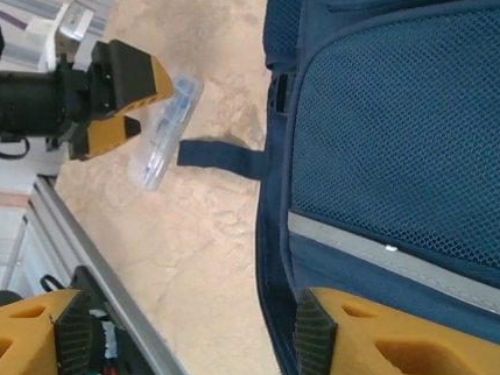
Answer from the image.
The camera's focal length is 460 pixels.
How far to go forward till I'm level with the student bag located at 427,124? 10.1 centimeters.
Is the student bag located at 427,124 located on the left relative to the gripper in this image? No.
